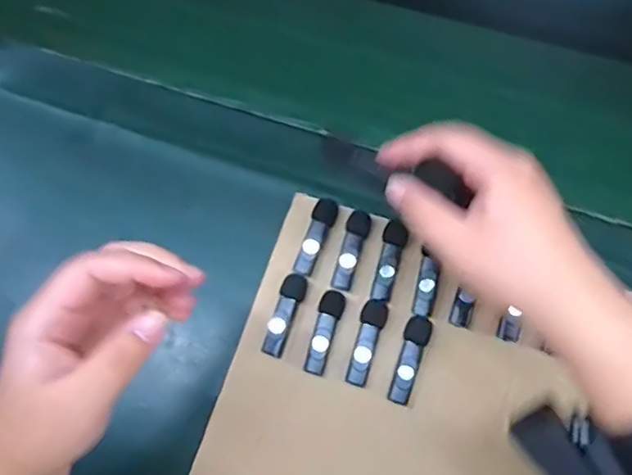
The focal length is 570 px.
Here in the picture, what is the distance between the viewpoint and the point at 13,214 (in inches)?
20.19

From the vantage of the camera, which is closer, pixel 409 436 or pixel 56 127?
pixel 409 436

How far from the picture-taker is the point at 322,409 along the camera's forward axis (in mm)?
458

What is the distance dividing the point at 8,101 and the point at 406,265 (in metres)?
0.396

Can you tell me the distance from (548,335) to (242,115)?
0.340 m

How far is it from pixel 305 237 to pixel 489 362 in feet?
0.569

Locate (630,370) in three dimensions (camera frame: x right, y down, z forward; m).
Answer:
(0.142, 0.060, 0.260)

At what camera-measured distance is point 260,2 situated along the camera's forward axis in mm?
607

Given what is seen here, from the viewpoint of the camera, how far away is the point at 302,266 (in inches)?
17.95

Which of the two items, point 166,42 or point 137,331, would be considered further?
point 166,42

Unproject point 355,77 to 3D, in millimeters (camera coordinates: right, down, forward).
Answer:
(44, -176, 630)

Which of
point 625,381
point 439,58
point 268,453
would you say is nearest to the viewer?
point 625,381

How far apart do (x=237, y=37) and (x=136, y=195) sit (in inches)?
8.69

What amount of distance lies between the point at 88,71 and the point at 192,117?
0.110 metres

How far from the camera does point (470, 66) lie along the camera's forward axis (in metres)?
0.583

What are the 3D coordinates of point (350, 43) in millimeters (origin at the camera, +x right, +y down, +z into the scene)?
(37, -208, 618)

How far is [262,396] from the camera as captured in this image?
1.473 ft

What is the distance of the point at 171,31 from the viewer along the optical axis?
61.0cm

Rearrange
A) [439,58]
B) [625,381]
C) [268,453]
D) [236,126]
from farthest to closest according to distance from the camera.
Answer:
1. [439,58]
2. [236,126]
3. [268,453]
4. [625,381]

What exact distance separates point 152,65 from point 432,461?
1.587 ft

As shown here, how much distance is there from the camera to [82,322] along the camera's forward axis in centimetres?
27.9

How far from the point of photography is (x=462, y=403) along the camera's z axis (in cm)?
45.0

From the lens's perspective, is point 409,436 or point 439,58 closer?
point 409,436
